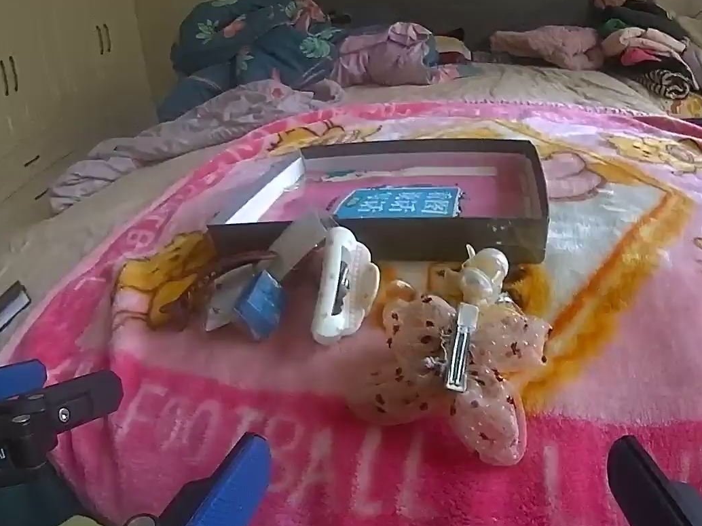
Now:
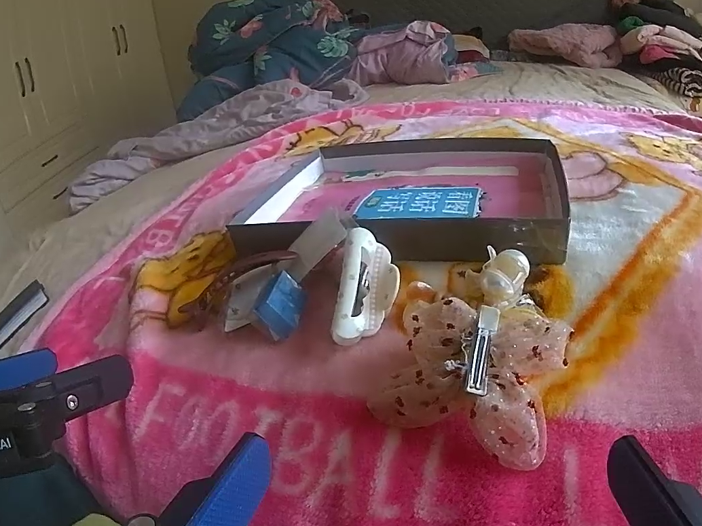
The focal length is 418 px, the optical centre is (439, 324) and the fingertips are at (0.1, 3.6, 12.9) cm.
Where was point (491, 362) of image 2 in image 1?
[470, 359]
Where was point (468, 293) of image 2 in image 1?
[447, 291]
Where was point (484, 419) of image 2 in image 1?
[464, 416]
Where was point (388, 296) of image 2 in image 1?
[368, 295]
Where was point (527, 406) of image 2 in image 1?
[507, 403]
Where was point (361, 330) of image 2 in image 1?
[341, 329]
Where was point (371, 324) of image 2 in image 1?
[351, 322]
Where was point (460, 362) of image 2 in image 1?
[440, 359]
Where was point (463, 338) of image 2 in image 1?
[442, 335]
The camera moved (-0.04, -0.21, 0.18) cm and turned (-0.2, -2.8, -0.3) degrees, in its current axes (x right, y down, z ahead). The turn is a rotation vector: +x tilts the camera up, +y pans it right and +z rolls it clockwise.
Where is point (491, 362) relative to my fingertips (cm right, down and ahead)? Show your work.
Same point in image 1: (470, 359)
Lens distortion: small
Corrected for the turn = (470, 359) rotated by (0.2, 2.8, 0.3) degrees = (490, 358)
Disparity in y = 358 - 362 = -4 px, too small to triangulate
Depth by eye ≈ 21.1 cm
Right of the camera = (x - centre x) × depth / focal length = (491 - 439) × 21.1 / 418 = 2.6 cm
Down from the camera = (y - centre y) × depth / focal length = (362 - 324) × 21.1 / 418 = 1.9 cm
From the fingertips = (right, down, depth) - fingertips = (2.6, 1.9, 21.1) - (0.1, 3.6, 12.9) = (2.5, -1.7, 8.2) cm
Is that point where the fingertips would close? no
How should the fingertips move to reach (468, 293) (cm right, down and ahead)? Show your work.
Same point in image 1: (447, 291)
Lens distortion: small
Corrected for the turn = (447, 291) rotated by (0.2, 2.8, 0.3) degrees = (468, 290)
Disparity in y = 290 - 293 = -3 px, too small to triangulate
Depth by eye ≈ 28.2 cm
Right of the camera = (x - centre x) × depth / focal length = (468 - 439) × 28.2 / 418 = 2.0 cm
Down from the camera = (y - centre y) × depth / focal length = (293 - 324) × 28.2 / 418 = -2.1 cm
From the fingertips = (right, down, depth) - fingertips = (2.0, -2.1, 28.2) - (0.1, 3.6, 12.9) = (1.9, -5.7, 15.3) cm
Is that point where the fingertips would close? no
